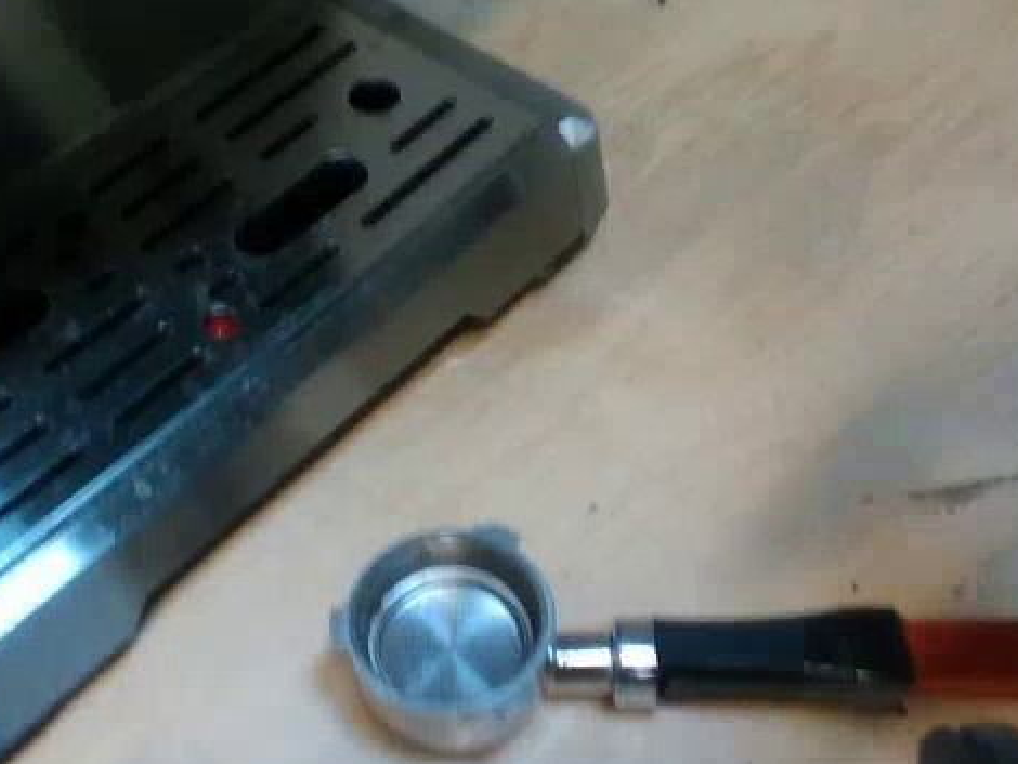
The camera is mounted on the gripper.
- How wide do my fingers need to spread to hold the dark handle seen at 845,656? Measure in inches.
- 0.9 inches
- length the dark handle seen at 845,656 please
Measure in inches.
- 2.8 inches
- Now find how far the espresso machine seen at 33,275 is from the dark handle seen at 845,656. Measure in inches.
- 10.8 inches
